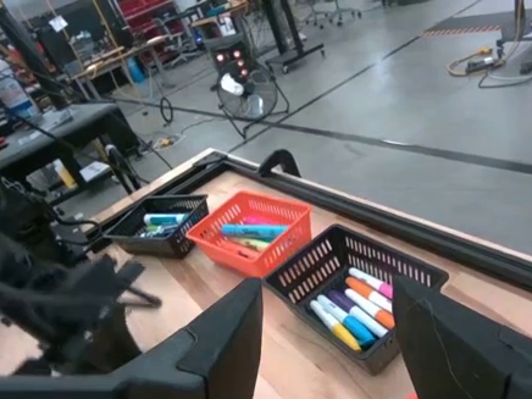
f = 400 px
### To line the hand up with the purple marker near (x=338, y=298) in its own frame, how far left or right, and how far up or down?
0.041 metres right, then 0.169 metres down

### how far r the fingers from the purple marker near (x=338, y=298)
~0.321 metres

